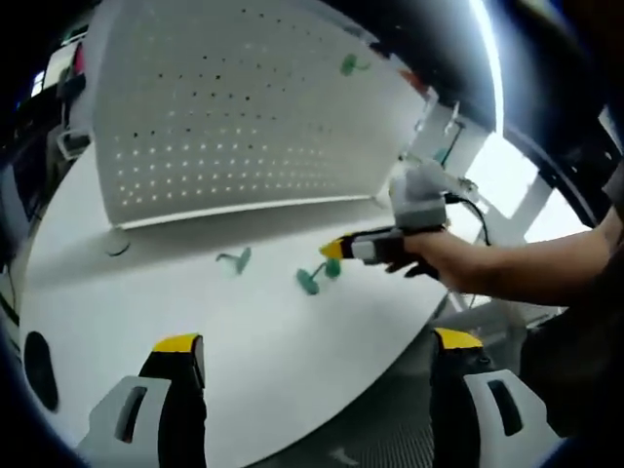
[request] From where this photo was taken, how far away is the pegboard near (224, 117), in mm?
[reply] Looks like 234 millimetres.
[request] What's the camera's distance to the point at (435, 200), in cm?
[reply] About 20 centimetres from the camera.
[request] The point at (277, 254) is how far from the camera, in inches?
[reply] Looks like 13 inches.
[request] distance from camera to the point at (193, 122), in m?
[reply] Around 0.21 metres.
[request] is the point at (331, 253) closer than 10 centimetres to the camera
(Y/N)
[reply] N.
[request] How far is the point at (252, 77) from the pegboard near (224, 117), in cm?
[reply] Around 7 centimetres.
